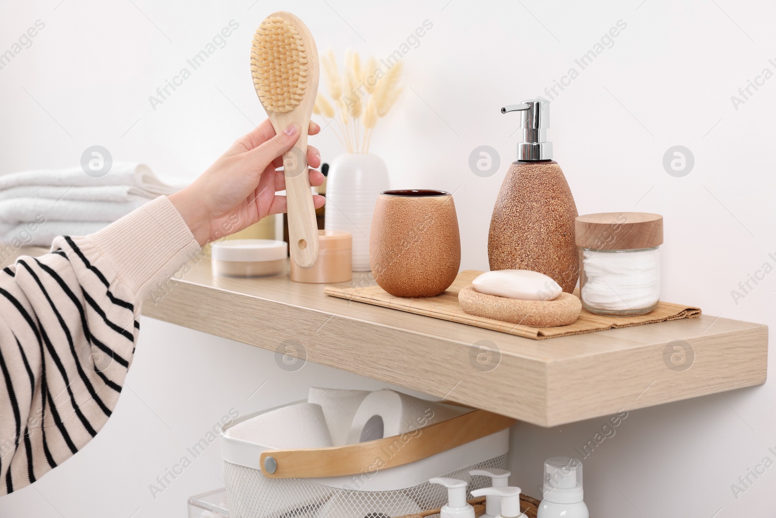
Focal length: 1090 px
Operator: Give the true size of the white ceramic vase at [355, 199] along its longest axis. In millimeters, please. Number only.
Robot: 138
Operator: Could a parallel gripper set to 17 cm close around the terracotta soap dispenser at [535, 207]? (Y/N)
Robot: Y
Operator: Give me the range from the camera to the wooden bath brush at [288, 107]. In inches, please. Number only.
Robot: 43.9
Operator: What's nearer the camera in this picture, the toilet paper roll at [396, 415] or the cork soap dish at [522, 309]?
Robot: cork soap dish
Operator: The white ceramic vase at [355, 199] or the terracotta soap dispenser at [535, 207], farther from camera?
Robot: white ceramic vase
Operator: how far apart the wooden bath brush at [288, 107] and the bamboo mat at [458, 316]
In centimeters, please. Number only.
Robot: 29.4
